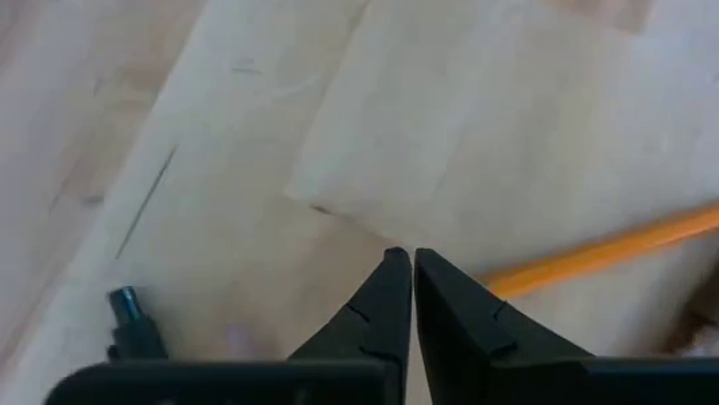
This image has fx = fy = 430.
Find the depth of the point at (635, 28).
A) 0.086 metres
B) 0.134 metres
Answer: B
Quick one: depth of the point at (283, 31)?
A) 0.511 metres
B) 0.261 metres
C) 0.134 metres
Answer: C
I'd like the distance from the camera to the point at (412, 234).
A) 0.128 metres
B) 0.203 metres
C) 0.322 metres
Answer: A
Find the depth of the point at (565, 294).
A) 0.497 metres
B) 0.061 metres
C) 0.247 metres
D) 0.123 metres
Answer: D
